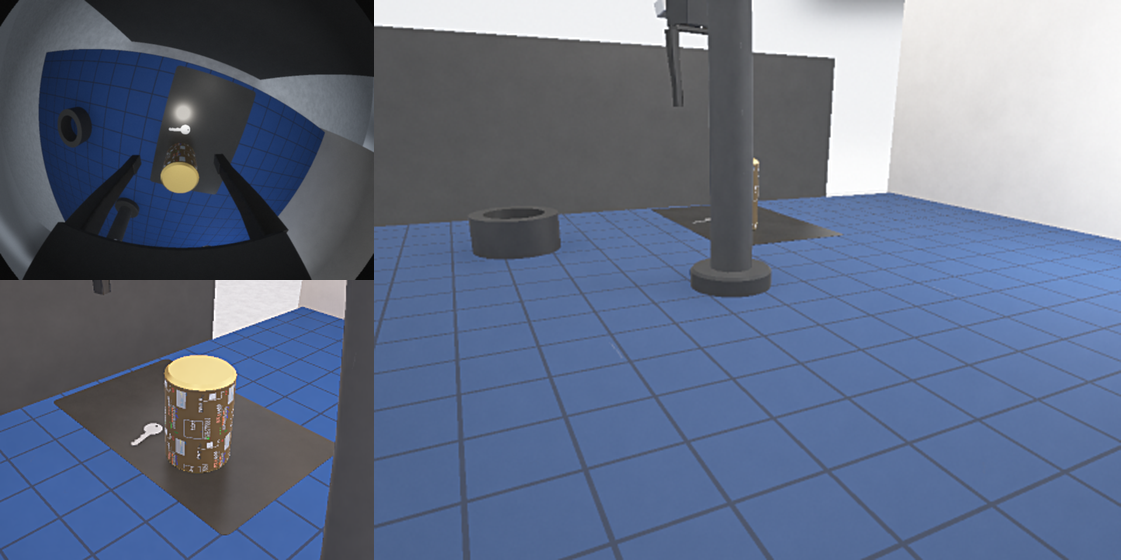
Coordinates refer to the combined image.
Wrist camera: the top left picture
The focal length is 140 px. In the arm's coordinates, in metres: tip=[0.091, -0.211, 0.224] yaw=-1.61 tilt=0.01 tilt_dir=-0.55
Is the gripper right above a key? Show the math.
Key: at (182, 129)
Going straight down, the gripper lands at: (180, 124)
Error right in the image ≈ 0.002 m
Error up in the image ≈ -0.011 m
Image right, in the arm's axes = (cos(yaw), sin(yaw)) = (cos(-1.61), sin(-1.61)) = (-0.039, -0.999)
Image up, in the arm's axes = (-sin(yaw), cos(yaw)) = (0.999, -0.039)
Move = error right · image right + error up · image up = 0.002 · (-0.039, -0.999) + (-0.011) · (0.999, -0.039) = (-0.011, -0.002) m
New position = tip + move = (0.091, -0.211) + (-0.011, -0.002) = (0.080, -0.213) m
Distance to move = √((-0.011)² + (-0.002)²) = 0.011 m
Lined up (within 0.02 m)? 0.011 < 0.02, so yes
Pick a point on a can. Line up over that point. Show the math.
Can: at (180, 169)
Going straight down, the gripper lands at: (180, 124)
Error right in the image ≈ 0.000 m
Error up in the image ≈ -0.059 m
Image right, in the arm's axes = (cos(yaw), sin(yaw)) = (cos(-1.61), sin(-1.61)) = (-0.039, -0.999)
Image up, in the arm's axes = (-sin(yaw), cos(yaw)) = (0.999, -0.039)
Move = error right · image right + error up · image up = 0.000 · (-0.039, -0.999) + (-0.059) · (0.999, -0.039) = (-0.059, 0.002) m
New position = tip + move = (0.091, -0.211) + (-0.059, 0.002) = (0.032, -0.209) m
Distance to move = √((-0.059)² + 0.002²) = 0.059 m
Already lined up (within 0.02 m)? 0.059 ≥ 0.02, so no
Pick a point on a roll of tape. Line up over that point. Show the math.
Roll of tape: at (81, 123)
Going straight down, the gripper lands at: (180, 124)
Error right in the image ≈ -0.257 m
Error up in the image ≈ 0.023 m
Image right, in the arm's axes = (cos(yaw), sin(yaw)) = (cos(-1.61), sin(-1.61)) = (-0.039, -0.999)
Image up, in the arm's axes = (-sin(yaw), cos(yaw)) = (0.999, -0.039)
Move = error right · image right + error up · image up = -0.257 · (-0.039, -0.999) + 0.023 · (0.999, -0.039) = (0.033, 0.256) m
New position = tip + move = (0.091, -0.211) + (0.033, 0.256) = (0.124, 0.045) m
Distance to move = √(0.033² + 0.256²) = 0.258 m
Already lined up (within 0.02 m)? 0.258 ≥ 0.02, so no
